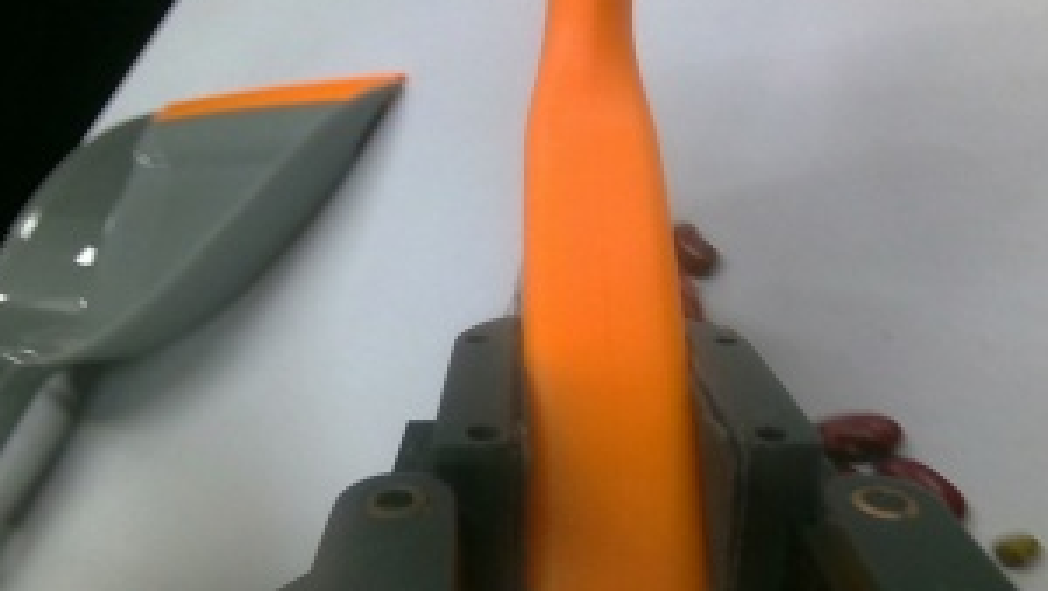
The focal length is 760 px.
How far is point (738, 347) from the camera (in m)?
0.095
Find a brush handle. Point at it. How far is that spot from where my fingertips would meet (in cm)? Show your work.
Where the fingertips would meet: at (589, 381), depth ≈ 11.2 cm
Brush handle: at (602, 183), depth ≈ 9.6 cm
Forward = object depth − fingertip depth = 9.6 − 11.2 = -1.6 cm
Right of the fingertips ≈ 0.0 cm
Down from the fingertips ≈ -2.6 cm
Total distance = √(forward² + right² + down²) = √((-1.6)² + 0.0² + (-2.6)²) = 3.1 cm
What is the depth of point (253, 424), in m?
0.232
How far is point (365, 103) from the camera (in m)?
0.266
